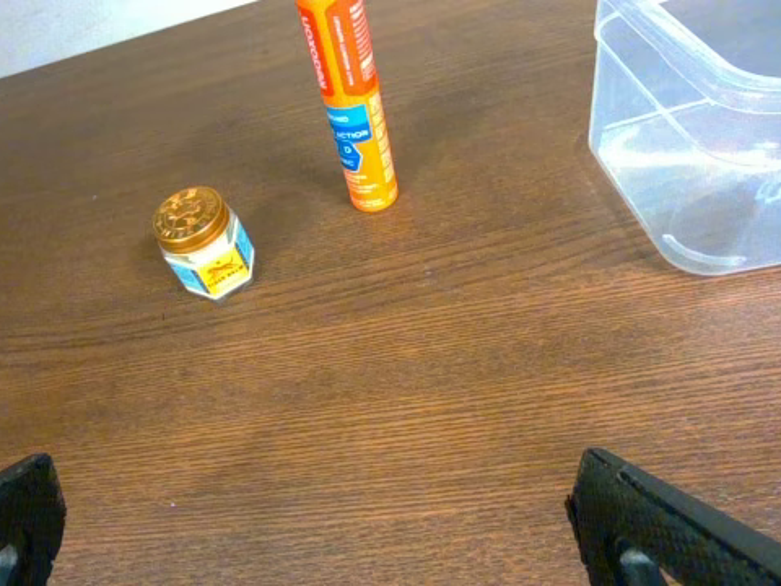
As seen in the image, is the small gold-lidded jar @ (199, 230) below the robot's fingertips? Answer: No
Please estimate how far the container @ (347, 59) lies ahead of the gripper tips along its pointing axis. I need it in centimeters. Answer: About 18.6 cm
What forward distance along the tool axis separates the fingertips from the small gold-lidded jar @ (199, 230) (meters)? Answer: About 0.178 m
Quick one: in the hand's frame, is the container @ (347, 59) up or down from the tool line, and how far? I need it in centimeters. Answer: 6.3 cm up
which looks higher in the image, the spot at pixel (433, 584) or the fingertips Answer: The fingertips
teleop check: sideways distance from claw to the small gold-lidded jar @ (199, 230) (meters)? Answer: 0.061 m left
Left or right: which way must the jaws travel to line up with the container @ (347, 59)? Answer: Right
